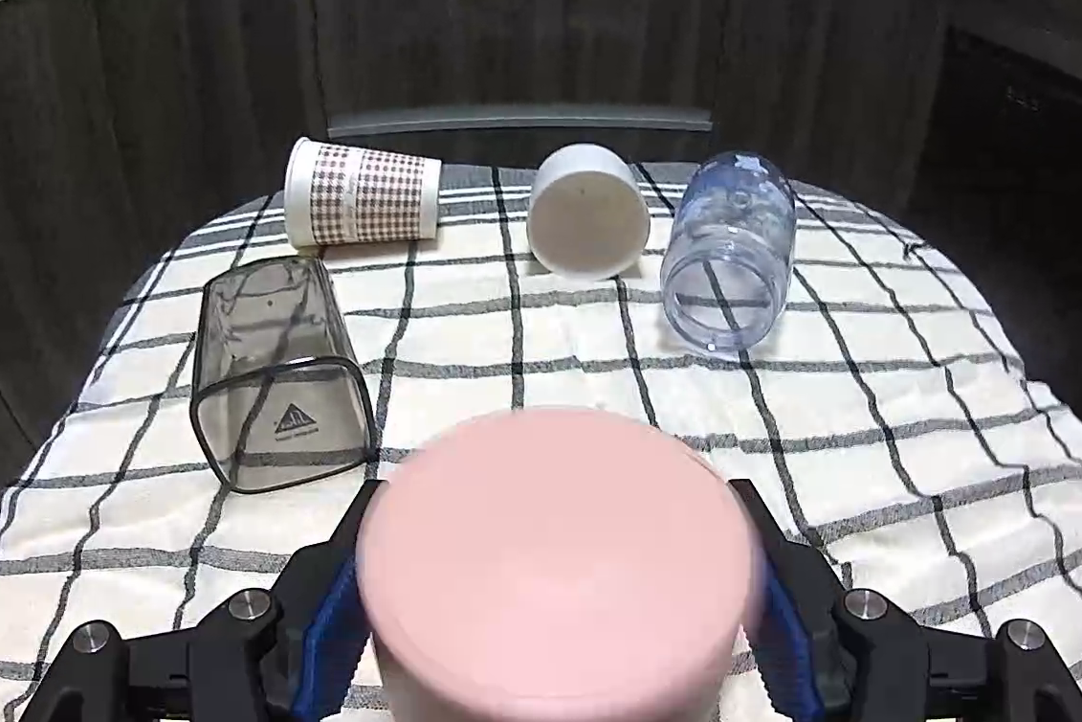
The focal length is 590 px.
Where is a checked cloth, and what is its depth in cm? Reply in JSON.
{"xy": [890, 426], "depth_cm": 24.6}
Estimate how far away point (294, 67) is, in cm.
73.3
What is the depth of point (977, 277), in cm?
76.0
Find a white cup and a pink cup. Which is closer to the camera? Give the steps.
White cup: at (587, 214), depth ≈ 31.6 cm
Pink cup: at (561, 574), depth ≈ 7.2 cm
Depths: 7.2 < 31.6
Answer: pink cup
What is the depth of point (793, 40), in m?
0.778
